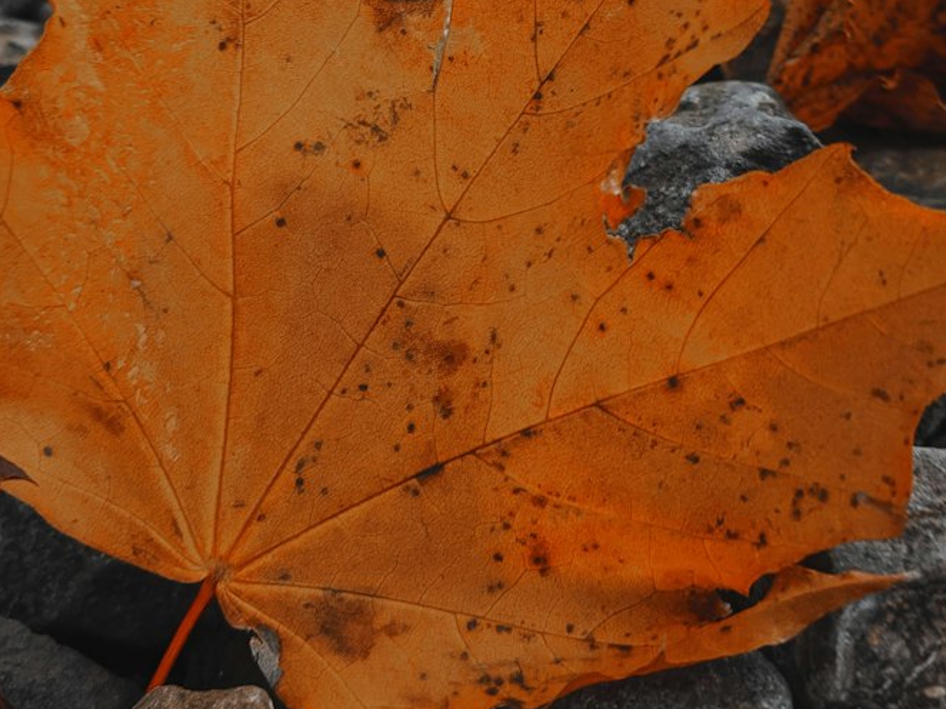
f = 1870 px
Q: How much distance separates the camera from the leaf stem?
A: Roughly 22.0 centimetres.
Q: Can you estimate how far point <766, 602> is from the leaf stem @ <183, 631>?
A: Roughly 6.8 centimetres.
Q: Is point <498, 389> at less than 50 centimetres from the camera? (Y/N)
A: Y.
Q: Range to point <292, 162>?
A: Roughly 22.3 centimetres.
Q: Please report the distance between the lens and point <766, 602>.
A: Roughly 21.1 centimetres.
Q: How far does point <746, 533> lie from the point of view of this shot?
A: Roughly 21.1 centimetres.
